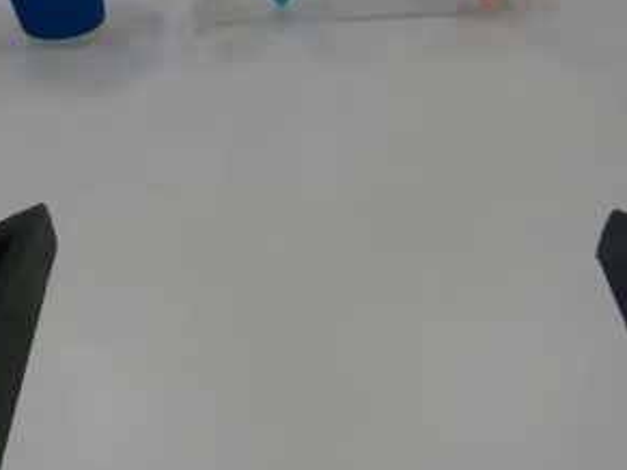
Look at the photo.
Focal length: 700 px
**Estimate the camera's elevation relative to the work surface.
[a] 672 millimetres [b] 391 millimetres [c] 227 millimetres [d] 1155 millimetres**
c

